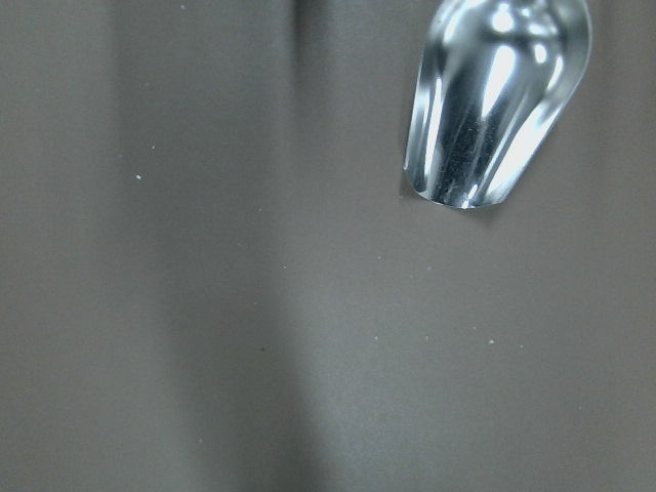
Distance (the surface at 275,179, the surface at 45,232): 16.6 centimeters
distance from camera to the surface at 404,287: 33.5 centimeters
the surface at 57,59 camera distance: 32.3 centimeters
